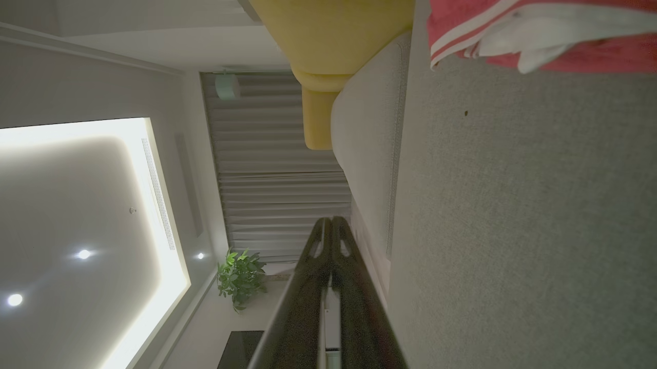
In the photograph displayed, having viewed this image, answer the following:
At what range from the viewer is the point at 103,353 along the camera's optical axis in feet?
7.39

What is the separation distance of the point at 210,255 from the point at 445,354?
4485 mm

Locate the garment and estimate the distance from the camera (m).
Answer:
(539,36), 0.100 m

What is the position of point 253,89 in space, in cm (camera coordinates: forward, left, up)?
(339.1, 101.7, 156.4)

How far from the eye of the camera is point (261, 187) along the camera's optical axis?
12.682ft

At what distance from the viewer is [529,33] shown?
0.337ft

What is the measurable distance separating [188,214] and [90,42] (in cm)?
228.7

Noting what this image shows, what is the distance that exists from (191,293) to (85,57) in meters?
2.90

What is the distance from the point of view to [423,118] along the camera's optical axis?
11.36 inches

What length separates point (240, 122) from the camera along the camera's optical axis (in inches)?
139.12

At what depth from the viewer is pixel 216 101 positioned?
3.44 metres

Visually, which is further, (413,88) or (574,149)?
(413,88)

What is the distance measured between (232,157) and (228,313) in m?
2.17

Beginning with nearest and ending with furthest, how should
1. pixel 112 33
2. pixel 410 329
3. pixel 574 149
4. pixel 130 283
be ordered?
pixel 574 149, pixel 410 329, pixel 112 33, pixel 130 283

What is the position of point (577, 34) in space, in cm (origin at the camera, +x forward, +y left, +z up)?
(8.7, -9.2, 6.3)

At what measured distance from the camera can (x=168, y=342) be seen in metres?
2.87

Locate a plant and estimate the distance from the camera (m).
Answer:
(241,277), 3.371 m

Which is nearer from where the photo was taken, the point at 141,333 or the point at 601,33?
the point at 601,33

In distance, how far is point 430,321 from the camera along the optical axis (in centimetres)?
26.5
